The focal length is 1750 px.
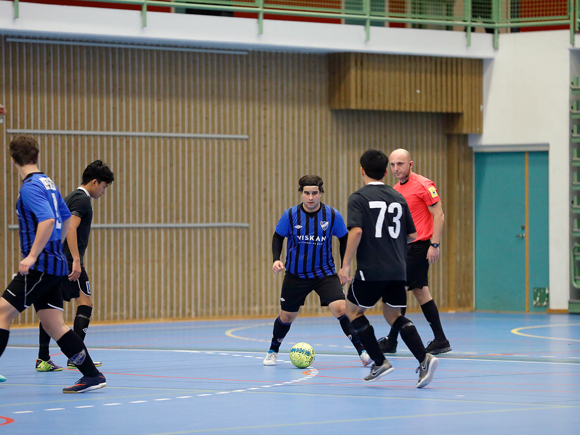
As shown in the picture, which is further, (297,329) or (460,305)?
(460,305)

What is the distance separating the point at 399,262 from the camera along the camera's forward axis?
45.5ft

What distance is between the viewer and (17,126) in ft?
86.5

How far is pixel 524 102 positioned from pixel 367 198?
1736 centimetres

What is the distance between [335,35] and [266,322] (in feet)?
16.4

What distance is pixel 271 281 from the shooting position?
29.7m

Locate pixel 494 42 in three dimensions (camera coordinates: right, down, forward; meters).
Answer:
(3.64, -3.11, 31.22)

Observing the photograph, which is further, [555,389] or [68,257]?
[68,257]

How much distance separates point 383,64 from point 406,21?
1.22 metres

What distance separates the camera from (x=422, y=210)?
735 inches

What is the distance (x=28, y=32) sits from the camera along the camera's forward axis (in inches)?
1013

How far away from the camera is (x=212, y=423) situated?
10.8 meters

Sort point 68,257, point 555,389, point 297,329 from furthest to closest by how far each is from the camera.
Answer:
point 297,329, point 68,257, point 555,389

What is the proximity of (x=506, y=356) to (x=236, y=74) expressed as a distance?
12157 mm

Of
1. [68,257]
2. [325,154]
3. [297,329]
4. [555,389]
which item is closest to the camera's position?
[555,389]

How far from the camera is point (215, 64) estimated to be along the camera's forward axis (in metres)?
29.0

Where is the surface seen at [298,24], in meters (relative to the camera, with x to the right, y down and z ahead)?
(0.13, -3.15, 28.61)

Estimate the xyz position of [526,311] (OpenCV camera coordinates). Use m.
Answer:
(4.25, 1.69, 31.49)

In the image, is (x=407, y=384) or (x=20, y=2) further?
(x=20, y=2)

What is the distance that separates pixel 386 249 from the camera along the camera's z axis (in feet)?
45.4

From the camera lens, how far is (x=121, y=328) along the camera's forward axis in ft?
85.3

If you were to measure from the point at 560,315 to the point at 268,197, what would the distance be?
5.31 m

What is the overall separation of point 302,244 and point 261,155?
43.4ft
